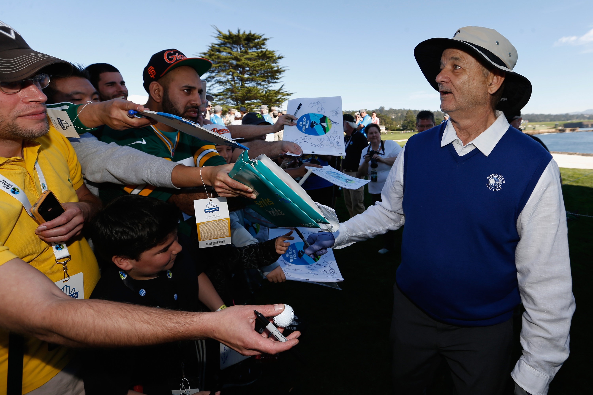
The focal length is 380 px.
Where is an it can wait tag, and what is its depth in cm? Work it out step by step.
Location: (212, 222)
Edge pixels: (210, 199), (215, 245)
Span in the image = √((215 − 210)² + (245 − 199)²) = 46 px
True span ≈ 13.5 cm
Depth = focal length × true span / span in the image = 380 × 13.5 / 46 = 111.5 cm
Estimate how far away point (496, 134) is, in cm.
114.2
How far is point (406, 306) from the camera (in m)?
1.320
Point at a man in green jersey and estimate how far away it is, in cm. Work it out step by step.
Location: (163, 138)
Edge pixels: (156, 197), (179, 51)
Span in the image = √((179 − 156)² + (197 − 51)²) = 148 px
True span ≈ 53.9 cm
Depth = focal length × true span / span in the image = 380 × 53.9 / 148 = 138.4 cm
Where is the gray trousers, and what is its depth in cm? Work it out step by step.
Location: (354, 198)
Edge pixels: (351, 172), (356, 214)
Span in the image = √((356 − 351)² + (214 − 172)²) = 42 px
True span ≈ 45.7 cm
Depth = focal length × true span / span in the image = 380 × 45.7 / 42 = 413.5 cm
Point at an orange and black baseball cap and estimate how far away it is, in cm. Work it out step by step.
Location: (171, 64)
Edge pixels: (144, 69), (211, 61)
Span in the image = √((211 − 144)² + (69 − 61)²) = 67 px
True span ≈ 24.7 cm
Depth = focal length × true span / span in the image = 380 × 24.7 / 67 = 140.1 cm
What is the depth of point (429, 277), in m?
1.217
